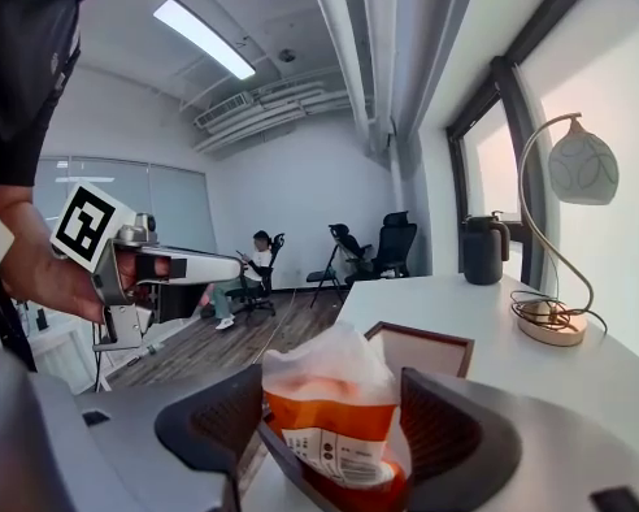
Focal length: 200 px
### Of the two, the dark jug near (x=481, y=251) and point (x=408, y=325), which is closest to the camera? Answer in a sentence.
Comparing the dark jug near (x=481, y=251) with point (x=408, y=325), the nearer to the camera is point (x=408, y=325).

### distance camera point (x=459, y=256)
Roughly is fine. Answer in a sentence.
The z-distance from the camera to point (x=459, y=256) is 1.6 metres.

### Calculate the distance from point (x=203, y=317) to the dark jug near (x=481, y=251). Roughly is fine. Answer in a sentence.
The estimated distance from the dark jug near (x=481, y=251) to point (x=203, y=317) is 3.4 metres.

